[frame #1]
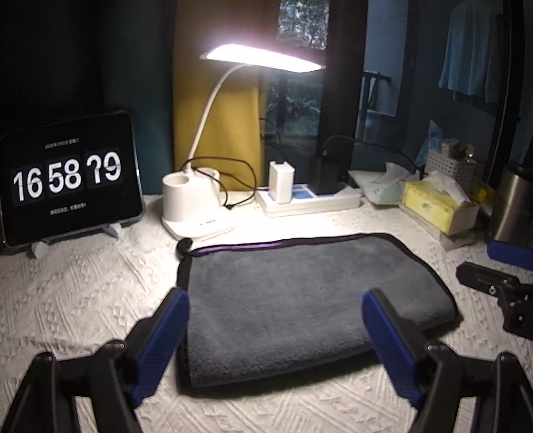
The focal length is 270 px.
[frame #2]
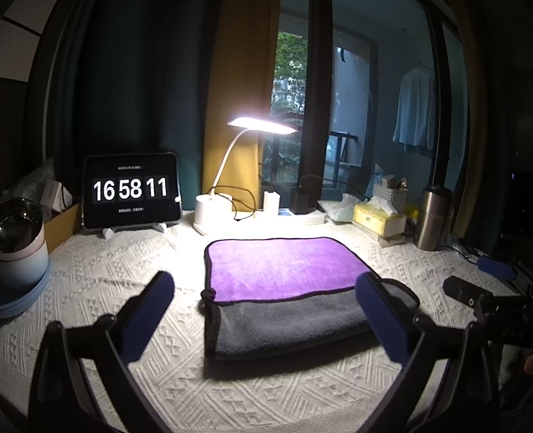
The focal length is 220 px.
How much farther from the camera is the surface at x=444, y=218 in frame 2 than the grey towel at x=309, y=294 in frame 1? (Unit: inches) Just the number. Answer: 5.2
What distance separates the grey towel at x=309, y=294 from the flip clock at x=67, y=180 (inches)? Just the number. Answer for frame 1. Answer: 14.9
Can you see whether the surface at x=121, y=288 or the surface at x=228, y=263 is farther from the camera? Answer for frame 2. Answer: surface at x=228, y=263
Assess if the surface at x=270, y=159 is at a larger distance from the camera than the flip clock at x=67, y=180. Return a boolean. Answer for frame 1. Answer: True
